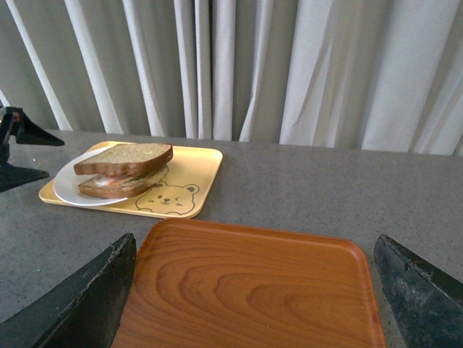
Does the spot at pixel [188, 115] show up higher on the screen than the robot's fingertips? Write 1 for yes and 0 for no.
1.
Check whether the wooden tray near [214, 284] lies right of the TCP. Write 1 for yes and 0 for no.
0
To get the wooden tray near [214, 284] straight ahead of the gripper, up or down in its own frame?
Down.
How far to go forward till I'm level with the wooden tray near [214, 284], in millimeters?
About 171 millimeters.
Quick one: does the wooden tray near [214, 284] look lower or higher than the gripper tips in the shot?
Lower.
